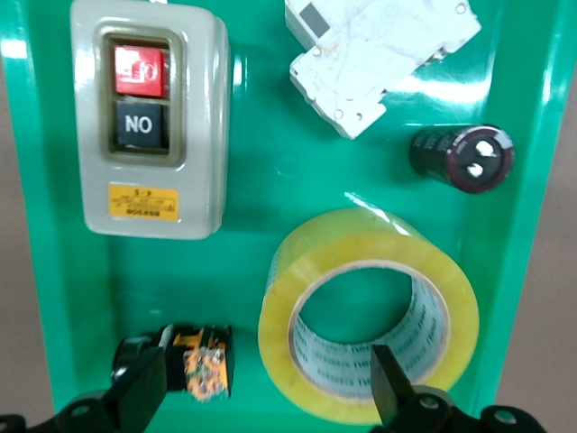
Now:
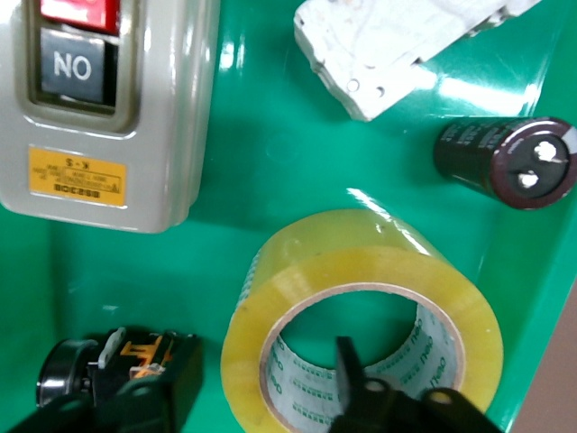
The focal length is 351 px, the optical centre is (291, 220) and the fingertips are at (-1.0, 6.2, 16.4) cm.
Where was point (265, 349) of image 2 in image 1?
[292, 321]
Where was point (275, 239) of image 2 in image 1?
[289, 238]
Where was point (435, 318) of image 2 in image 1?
[424, 288]
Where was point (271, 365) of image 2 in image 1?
[297, 339]
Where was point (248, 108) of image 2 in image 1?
[258, 137]
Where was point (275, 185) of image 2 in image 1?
[285, 195]
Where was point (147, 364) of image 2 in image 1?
[196, 349]
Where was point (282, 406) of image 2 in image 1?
[309, 370]
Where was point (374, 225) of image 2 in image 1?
[367, 217]
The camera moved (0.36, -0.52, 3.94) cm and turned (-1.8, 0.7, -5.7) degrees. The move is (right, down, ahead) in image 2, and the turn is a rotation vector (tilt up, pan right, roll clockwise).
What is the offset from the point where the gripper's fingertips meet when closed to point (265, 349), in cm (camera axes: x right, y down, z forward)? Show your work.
Same point in image 1: (292, 321)
Lens distortion: small
With the camera's turn undone = (292, 321) rotated by (1.8, -0.7, 5.7) degrees = (278, 309)
Shift in y = 309 - 349 = -40 px
Pixels from centre = 309 - 220 = 89 px
Depth = (focal length * move down - pixels from centre * move ahead) / shift = (351 * (-0.52) - 89 * 3.94) / (-40) = (-182.52 - 350.66) / (-40) = -533.18 / (-40) = 13.3 cm
Right of the camera = (x - centre x) * depth / focal length = (265 - 291) * 13.3 / 351 = -1.0 cm
Down from the camera = (y - centre y) * depth / focal length = (349 - 220) * 13.3 / 351 = 4.9 cm
Offset = (right, down, depth) - fingertips = (-1.0, 4.9, 13.3) - (-1.0, 6.2, 16.4) = (0.0, -1.3, -3.1) cm
If I closed now, would that point be between the fingertips? maybe
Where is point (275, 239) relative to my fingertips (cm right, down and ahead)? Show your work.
Same point in image 1: (289, 238)
Lens distortion: small
With the camera's turn undone = (289, 238) rotated by (1.8, -0.7, 5.7) degrees = (283, 226)
Shift in y = 226 - 239 = -13 px
Pixels from centre = 226 - 220 = 6 px
Depth = (focal length * move down - pixels from centre * move ahead) / shift = (351 * (-0.52) - 6 * 3.94) / (-13) = (-182.52 - 23.64) / (-13) = -206.16 / (-13) = 15.9 cm
Right of the camera = (x - centre x) * depth / focal length = (275 - 291) * 15.9 / 351 = -0.7 cm
Down from the camera = (y - centre y) * depth / focal length = (239 - 220) * 15.9 / 351 = 0.9 cm
Offset = (right, down, depth) - fingertips = (-0.7, 0.9, 15.9) - (-1.0, 6.2, 16.4) = (0.3, -5.3, -0.5) cm
If I closed now, would that point be between the fingertips? no
